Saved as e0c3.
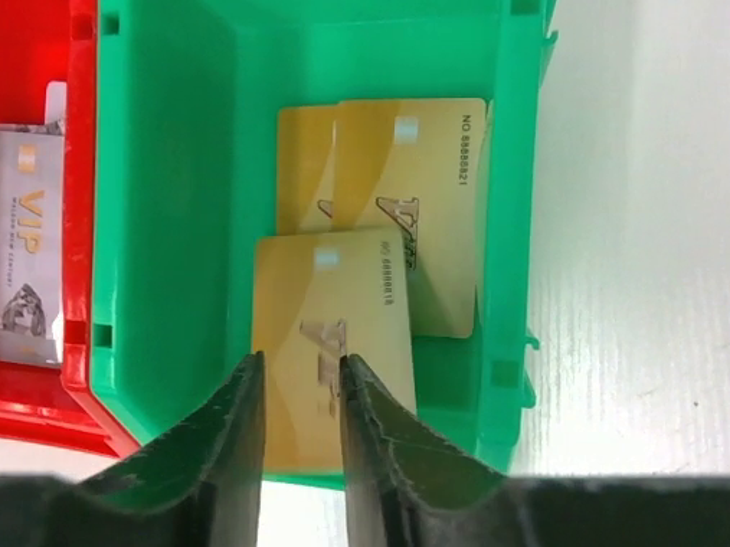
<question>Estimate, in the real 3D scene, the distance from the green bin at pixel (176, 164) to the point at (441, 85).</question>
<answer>About 9.9 cm</answer>
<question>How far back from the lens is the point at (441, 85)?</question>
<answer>About 22.9 cm</answer>
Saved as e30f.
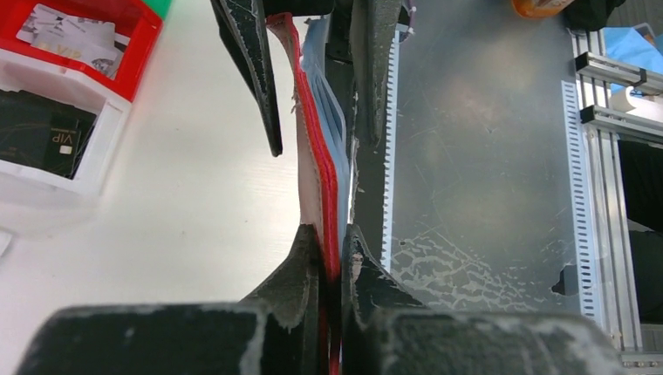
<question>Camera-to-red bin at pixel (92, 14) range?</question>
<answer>About 47.7 cm</answer>
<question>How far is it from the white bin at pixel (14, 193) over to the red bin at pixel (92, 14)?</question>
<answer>About 23.8 cm</answer>
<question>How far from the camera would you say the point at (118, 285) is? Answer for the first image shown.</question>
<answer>About 17.2 cm</answer>
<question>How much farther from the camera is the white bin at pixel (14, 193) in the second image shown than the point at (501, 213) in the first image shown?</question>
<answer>26.7 cm</answer>
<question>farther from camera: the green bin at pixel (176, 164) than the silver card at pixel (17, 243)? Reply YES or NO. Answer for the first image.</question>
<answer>NO</answer>
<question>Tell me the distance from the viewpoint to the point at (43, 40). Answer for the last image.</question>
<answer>About 45.2 cm</answer>
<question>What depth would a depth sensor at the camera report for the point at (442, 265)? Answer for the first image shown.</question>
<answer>About 22.9 cm</answer>
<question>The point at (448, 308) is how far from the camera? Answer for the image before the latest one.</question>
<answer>About 22.9 cm</answer>
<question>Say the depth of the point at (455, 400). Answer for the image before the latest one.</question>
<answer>About 21.9 cm</answer>
